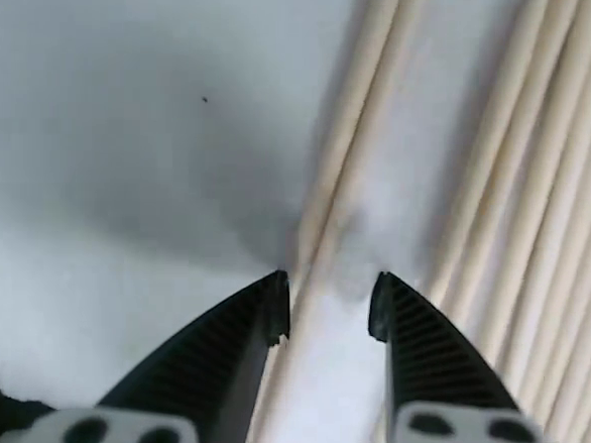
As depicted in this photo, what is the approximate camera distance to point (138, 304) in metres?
0.15

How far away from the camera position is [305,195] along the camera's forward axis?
13.7 cm

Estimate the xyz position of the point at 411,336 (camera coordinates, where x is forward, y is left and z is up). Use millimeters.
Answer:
(102, -26, -26)

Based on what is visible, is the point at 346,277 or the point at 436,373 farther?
the point at 346,277

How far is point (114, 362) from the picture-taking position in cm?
16.3

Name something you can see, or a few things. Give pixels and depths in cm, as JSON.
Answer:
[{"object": "loose chopsticks", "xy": [528, 175], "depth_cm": 13.6}]

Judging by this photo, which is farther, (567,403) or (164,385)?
(567,403)

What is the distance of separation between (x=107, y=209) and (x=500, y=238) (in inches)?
4.87

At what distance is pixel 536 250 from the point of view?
0.14m

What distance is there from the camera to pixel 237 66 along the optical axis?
12.1 centimetres

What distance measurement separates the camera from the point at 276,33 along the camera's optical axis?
11.7 cm

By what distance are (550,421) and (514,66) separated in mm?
130

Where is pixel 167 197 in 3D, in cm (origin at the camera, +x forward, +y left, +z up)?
(13.8, 3.8, 0.7)

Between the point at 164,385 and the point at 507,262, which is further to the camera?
the point at 507,262

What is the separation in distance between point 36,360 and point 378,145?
13.8 centimetres

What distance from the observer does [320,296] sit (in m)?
0.15

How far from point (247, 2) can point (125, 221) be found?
74 mm

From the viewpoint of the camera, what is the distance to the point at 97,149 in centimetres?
13.4
